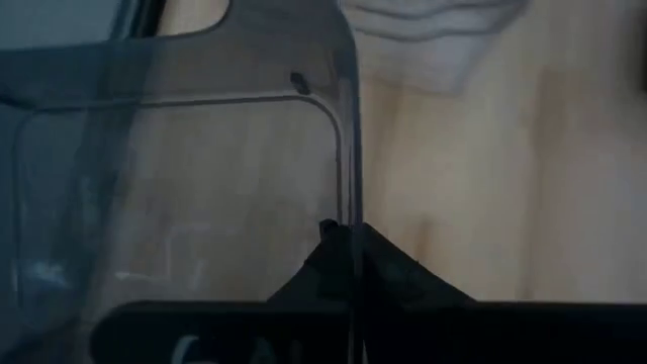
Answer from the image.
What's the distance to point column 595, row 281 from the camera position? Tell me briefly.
Estimated at 24.5 centimetres.
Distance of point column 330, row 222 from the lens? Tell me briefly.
Roughly 28.1 centimetres from the viewpoint.
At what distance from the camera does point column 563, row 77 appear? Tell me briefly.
Estimated at 27.1 centimetres.
